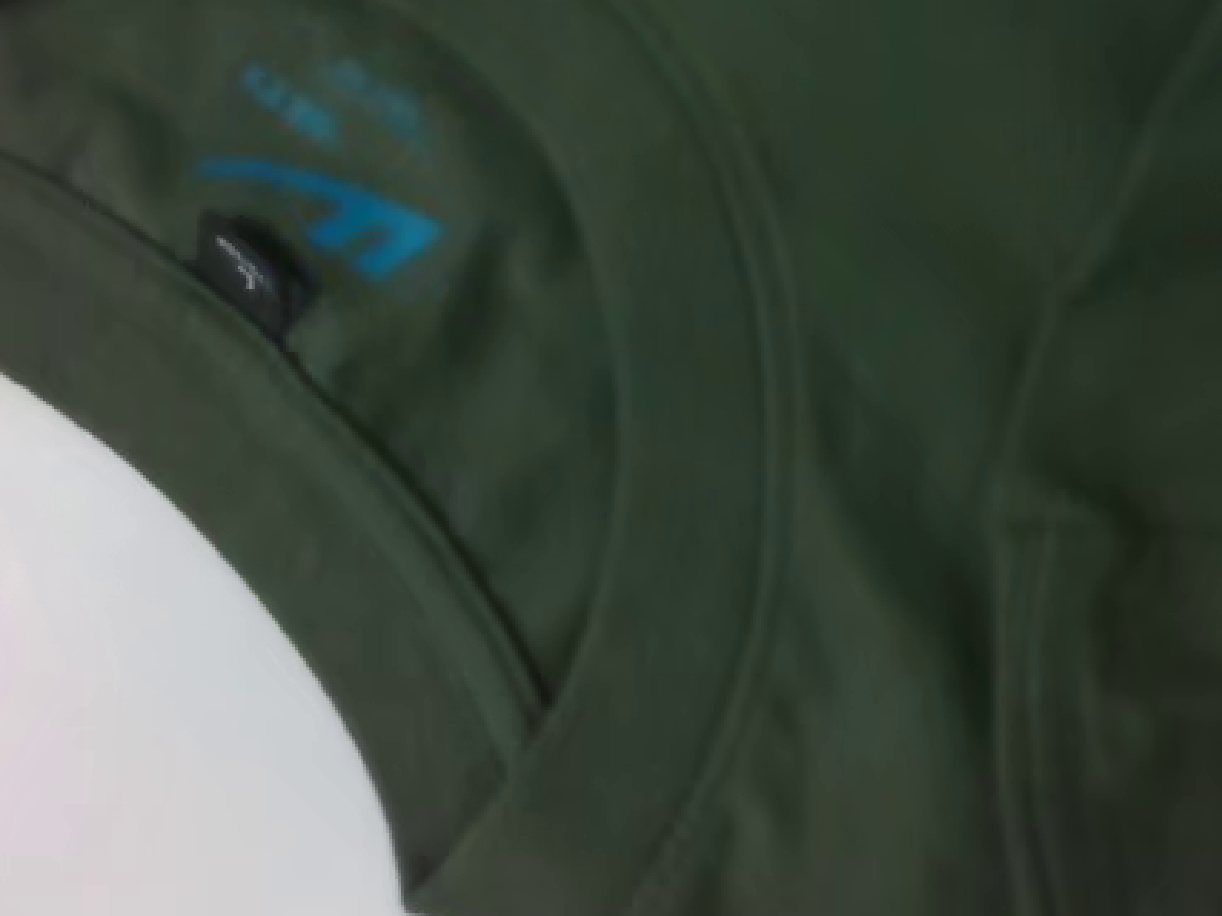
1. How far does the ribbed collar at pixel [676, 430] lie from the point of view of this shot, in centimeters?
23cm, roughly.
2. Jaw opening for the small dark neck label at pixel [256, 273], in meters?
The small dark neck label at pixel [256, 273]: about 0.01m.
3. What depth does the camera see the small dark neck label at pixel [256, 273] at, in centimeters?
It's 24cm away.
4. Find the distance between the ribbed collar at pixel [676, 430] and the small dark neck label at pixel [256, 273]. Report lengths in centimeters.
It comes to 6cm.
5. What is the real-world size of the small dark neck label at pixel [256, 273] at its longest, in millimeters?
Estimated 20mm.
